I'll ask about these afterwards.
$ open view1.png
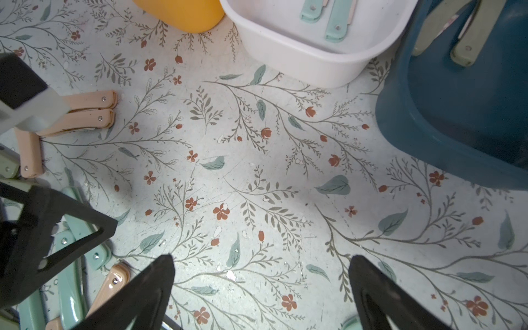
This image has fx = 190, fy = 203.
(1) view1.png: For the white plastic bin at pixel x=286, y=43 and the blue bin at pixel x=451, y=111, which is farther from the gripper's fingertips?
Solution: blue bin
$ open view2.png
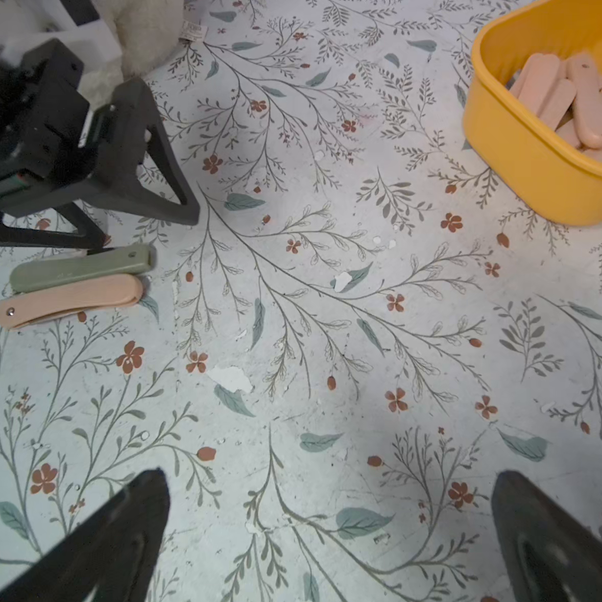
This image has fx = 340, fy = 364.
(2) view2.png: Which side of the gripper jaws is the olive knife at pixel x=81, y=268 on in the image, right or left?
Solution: left
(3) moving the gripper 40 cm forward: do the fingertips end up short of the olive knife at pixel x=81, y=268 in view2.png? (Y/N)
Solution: N
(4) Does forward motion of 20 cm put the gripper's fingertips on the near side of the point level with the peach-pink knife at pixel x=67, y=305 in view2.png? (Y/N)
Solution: N
